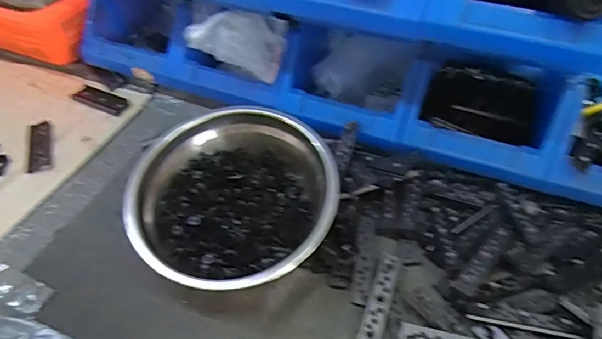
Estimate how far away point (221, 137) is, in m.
0.380
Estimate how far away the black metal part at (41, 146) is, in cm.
53.7
